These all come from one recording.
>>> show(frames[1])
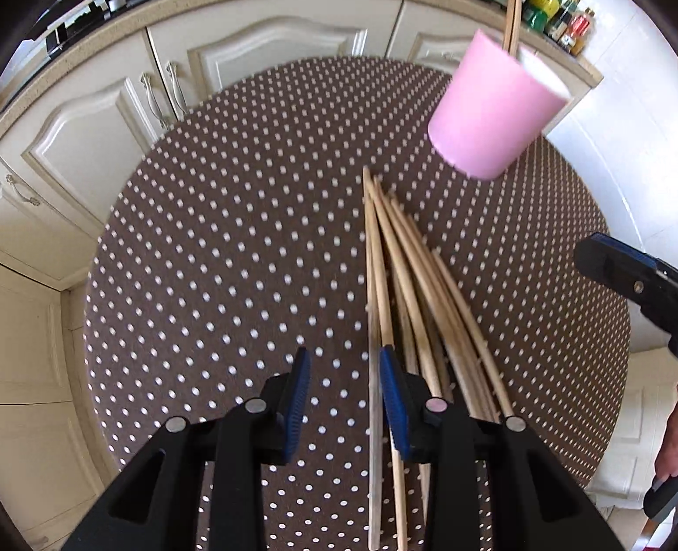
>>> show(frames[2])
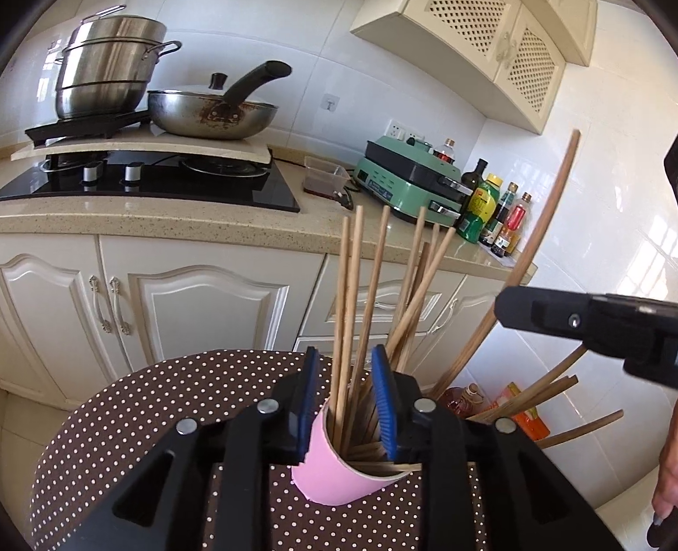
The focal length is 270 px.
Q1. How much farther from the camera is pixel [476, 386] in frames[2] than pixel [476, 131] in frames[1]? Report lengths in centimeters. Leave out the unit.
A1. 70.7

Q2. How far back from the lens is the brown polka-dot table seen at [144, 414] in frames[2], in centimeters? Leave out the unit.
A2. 17.9

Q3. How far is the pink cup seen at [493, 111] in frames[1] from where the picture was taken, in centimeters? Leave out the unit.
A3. 12.8

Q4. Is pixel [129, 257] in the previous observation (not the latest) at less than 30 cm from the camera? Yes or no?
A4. Yes.

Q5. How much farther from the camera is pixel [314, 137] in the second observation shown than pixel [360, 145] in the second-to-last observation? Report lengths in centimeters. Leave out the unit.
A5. 65.0

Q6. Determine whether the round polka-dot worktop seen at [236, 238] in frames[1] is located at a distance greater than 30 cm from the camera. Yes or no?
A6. No.

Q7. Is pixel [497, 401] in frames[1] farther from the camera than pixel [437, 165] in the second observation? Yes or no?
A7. No.

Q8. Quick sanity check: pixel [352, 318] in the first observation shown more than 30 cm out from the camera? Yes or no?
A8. No.

